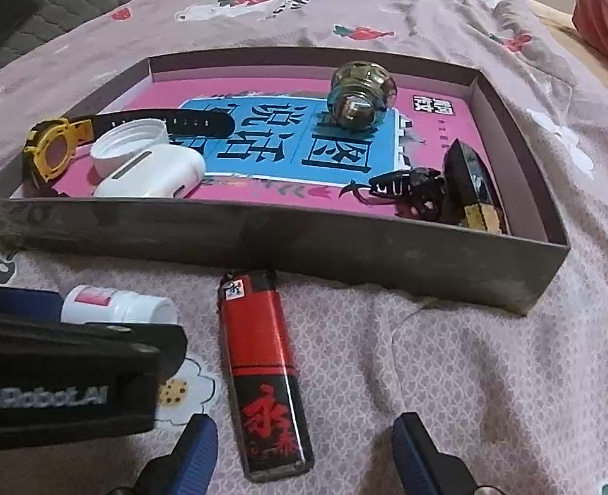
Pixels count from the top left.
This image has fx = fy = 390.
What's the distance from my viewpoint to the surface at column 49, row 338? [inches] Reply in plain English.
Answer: Measured from the camera, the surface at column 49, row 338 is 2.4 inches away.
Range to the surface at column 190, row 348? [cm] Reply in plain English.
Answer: The surface at column 190, row 348 appears at a camera distance of 14.6 centimeters.
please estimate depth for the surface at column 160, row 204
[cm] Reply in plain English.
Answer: The surface at column 160, row 204 lies at roughly 14.5 centimeters from the camera.
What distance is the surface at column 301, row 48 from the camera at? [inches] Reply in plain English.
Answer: Looking through the camera, the surface at column 301, row 48 is about 12.0 inches away.
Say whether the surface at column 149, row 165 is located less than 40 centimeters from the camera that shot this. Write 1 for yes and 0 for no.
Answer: 1
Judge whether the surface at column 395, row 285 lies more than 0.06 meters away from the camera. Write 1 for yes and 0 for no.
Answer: 1
